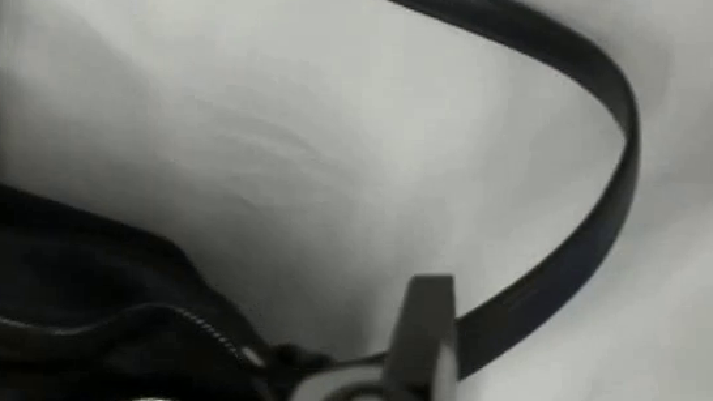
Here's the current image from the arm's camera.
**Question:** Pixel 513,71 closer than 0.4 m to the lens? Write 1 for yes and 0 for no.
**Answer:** 1

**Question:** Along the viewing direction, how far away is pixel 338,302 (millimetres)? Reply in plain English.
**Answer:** The z-distance from the camera to pixel 338,302 is 329 mm.

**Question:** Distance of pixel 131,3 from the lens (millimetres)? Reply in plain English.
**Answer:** Seen from the camera, pixel 131,3 lies at a depth of 304 mm.

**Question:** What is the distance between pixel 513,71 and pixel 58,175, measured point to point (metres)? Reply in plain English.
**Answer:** Going straight from pixel 513,71 to pixel 58,175 covers 0.150 m.

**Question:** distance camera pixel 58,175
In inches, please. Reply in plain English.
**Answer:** Along the camera's viewing axis, pixel 58,175 is 12.9 in out.

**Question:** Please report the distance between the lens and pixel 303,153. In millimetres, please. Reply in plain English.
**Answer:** Measured from the camera, pixel 303,153 is 312 mm away.

